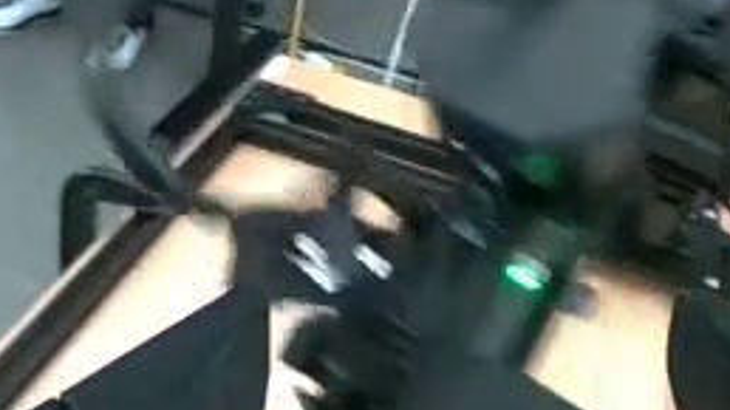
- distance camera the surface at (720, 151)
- 0.700 metres.
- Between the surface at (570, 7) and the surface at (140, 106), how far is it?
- 2.317 metres.
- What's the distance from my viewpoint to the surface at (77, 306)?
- 0.605 metres.
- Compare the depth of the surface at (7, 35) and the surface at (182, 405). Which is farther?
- The surface at (7, 35).
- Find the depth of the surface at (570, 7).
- 0.258 metres.
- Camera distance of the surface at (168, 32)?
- 2.848 metres.
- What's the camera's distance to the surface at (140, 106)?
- 2.469 metres.
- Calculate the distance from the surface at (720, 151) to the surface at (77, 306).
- 0.484 metres.
